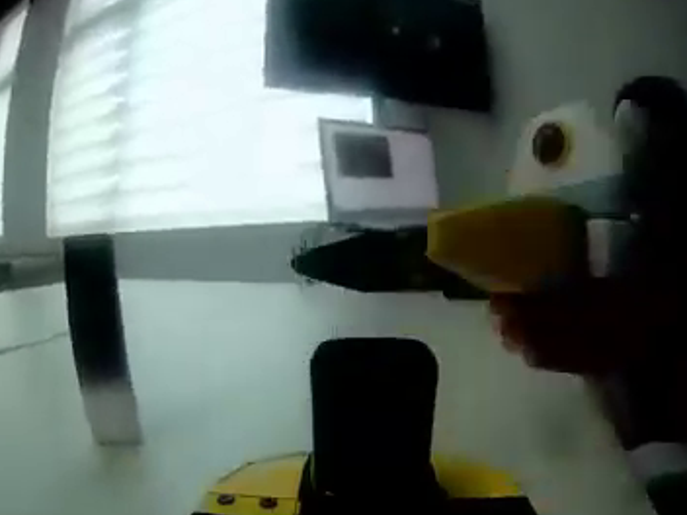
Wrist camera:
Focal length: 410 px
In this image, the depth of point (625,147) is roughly 16.3 cm.
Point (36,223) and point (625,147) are 250.4 cm apart.
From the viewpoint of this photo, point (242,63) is 139.7 cm away.
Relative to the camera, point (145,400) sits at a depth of 27.7 cm.
